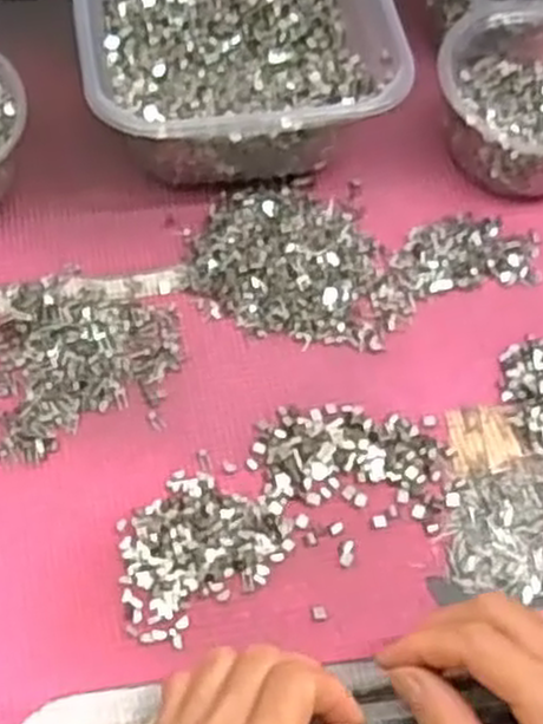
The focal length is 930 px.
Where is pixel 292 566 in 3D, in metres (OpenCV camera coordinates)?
(0.009, 0.095, 0.430)

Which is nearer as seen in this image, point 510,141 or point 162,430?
point 162,430

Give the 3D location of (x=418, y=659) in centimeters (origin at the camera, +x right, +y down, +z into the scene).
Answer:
(5.7, 11.6, 36.1)

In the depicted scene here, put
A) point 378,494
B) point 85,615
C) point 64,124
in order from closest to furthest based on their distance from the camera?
point 85,615, point 378,494, point 64,124

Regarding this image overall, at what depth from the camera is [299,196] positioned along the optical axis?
53.5cm

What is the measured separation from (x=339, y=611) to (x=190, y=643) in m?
0.069

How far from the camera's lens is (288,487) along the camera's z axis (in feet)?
1.471

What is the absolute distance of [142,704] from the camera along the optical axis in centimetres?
39.2

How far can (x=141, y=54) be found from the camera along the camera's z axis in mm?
543

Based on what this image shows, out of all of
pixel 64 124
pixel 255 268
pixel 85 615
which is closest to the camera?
pixel 85 615

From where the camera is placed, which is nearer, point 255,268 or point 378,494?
point 378,494

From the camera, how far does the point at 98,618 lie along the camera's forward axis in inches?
16.09

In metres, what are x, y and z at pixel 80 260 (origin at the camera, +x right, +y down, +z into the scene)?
(-0.106, -0.056, 0.511)

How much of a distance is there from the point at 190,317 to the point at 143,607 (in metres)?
0.158

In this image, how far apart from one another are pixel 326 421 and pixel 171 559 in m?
0.105

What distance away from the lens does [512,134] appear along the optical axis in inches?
20.46

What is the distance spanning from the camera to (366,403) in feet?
1.562

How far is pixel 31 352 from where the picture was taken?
47.0cm

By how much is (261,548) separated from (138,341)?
128mm

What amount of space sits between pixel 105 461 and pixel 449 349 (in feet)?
0.626

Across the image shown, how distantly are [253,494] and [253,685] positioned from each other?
113 millimetres

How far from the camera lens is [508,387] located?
1.601 ft
